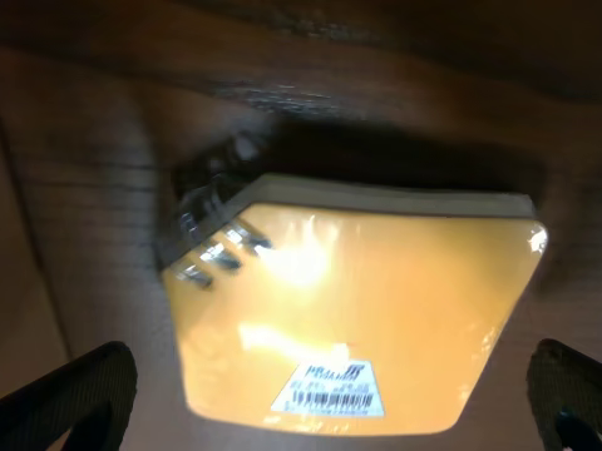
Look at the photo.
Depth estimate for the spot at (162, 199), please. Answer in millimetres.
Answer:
The camera is 94 mm from the spot at (162, 199).
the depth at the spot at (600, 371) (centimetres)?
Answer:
The depth is 7.3 cm.
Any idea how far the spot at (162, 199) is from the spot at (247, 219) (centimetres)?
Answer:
They're about 2.7 cm apart.
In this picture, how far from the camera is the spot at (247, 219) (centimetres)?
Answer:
The camera is 7.8 cm from the spot at (247, 219).
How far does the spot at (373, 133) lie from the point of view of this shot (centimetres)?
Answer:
I'd estimate 8.1 cm.
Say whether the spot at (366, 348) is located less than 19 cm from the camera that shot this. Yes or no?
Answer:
Yes
